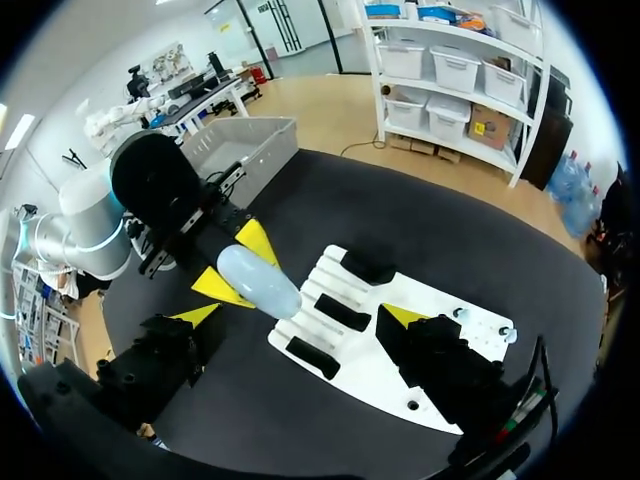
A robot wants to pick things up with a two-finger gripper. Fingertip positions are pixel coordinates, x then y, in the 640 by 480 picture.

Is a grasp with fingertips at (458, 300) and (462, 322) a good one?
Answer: Yes

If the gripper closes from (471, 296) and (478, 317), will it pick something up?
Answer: No

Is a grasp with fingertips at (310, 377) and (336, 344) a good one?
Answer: Yes

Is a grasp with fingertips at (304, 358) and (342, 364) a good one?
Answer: No

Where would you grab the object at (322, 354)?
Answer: [[305, 371], [326, 341]]

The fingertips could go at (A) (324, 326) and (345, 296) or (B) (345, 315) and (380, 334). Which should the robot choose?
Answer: A

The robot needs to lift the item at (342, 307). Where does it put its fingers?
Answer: [[334, 331], [352, 300]]

